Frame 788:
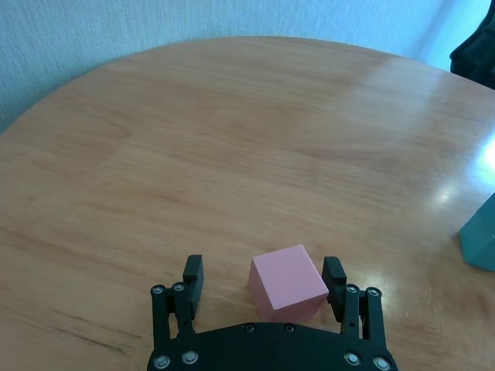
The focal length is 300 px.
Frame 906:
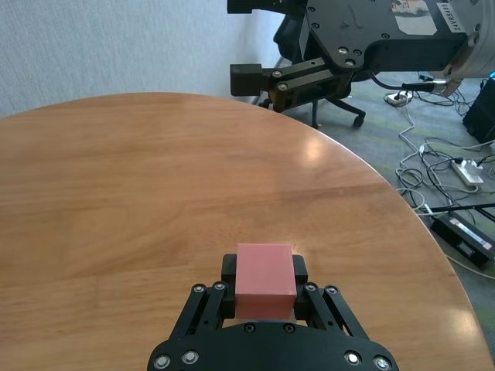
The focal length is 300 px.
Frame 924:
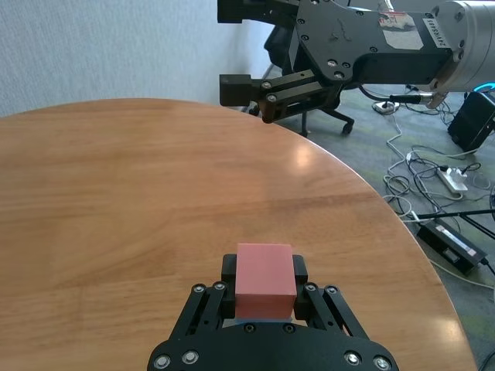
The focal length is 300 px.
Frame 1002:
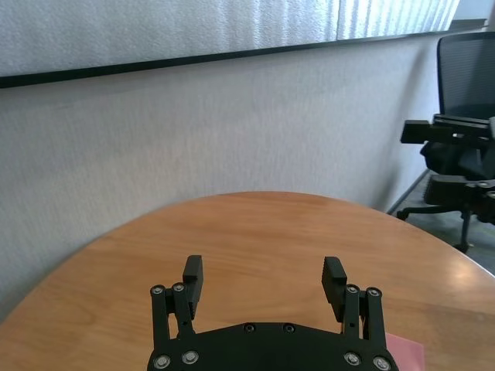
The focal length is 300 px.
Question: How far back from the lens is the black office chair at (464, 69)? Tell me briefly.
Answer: Estimated at 51.0in.

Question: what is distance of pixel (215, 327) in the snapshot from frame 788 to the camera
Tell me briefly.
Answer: 6.4in or so.

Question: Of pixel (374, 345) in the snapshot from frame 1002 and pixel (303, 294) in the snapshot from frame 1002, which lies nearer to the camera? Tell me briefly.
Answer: Pixel (374, 345) in the snapshot from frame 1002 is closer.

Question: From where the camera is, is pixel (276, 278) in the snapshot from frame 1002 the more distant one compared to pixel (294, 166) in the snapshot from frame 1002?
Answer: No

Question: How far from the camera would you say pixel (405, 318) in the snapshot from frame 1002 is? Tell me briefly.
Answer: The depth is 12.9in.

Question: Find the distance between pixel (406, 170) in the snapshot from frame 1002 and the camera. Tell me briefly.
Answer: That's 74.3in.

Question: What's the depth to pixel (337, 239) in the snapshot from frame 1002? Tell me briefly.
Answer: Its depth is about 17.8in.

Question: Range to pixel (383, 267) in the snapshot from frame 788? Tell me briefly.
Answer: 7.7in or so.

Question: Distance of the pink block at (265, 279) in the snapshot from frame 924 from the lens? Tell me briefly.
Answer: Estimated at 5.6in.

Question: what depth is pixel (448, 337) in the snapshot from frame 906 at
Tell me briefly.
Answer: About 9.1in from the camera.

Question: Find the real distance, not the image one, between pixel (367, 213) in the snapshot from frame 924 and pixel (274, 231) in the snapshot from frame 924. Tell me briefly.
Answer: Approximately 4.3in.

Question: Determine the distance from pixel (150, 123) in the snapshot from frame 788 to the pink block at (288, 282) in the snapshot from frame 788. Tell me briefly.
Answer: That's roughly 8.2in.

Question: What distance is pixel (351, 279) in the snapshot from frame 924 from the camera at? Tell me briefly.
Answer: Its depth is about 10.6in.

